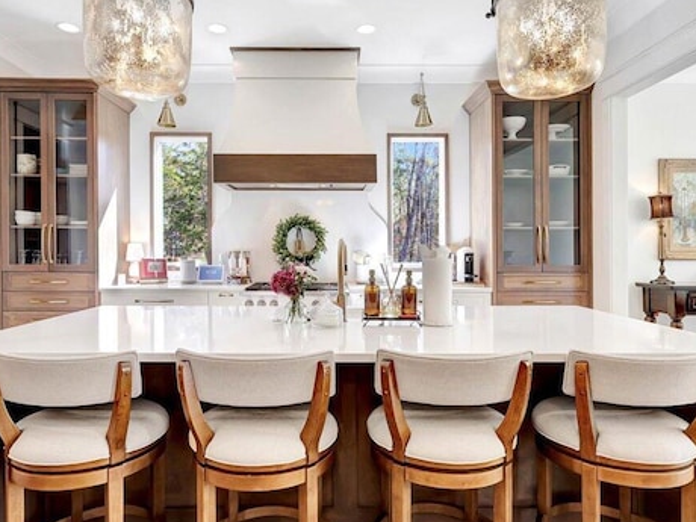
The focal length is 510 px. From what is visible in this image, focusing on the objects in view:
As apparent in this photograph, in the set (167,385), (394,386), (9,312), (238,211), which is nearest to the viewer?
(394,386)

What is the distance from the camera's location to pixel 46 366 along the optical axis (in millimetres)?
1417

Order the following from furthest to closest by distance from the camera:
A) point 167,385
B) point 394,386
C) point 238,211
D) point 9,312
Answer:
point 238,211
point 9,312
point 167,385
point 394,386

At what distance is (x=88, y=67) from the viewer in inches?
67.7

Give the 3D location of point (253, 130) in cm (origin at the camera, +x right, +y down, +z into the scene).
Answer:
(-69, -94, 361)

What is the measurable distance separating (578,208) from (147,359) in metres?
3.66

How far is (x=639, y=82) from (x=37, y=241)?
4.51 m

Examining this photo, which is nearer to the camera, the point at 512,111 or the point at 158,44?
the point at 158,44

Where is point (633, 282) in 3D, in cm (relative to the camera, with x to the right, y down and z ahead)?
(256, 19, 475)

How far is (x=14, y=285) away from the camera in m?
3.72

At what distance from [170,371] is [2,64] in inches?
132

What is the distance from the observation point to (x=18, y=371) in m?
1.43

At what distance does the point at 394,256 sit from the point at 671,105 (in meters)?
2.85

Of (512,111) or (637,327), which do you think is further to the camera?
(512,111)

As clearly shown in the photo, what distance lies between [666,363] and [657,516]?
967 millimetres

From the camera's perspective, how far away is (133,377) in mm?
1514

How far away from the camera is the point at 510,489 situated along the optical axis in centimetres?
158

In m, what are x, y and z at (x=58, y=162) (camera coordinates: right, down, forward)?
(-2.25, -0.76, 3.77)

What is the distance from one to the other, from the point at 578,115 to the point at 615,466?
10.8ft

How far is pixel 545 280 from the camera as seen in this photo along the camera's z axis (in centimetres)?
414

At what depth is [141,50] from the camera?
5.49 ft

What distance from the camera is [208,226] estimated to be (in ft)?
14.6

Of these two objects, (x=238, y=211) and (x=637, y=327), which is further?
(x=238, y=211)
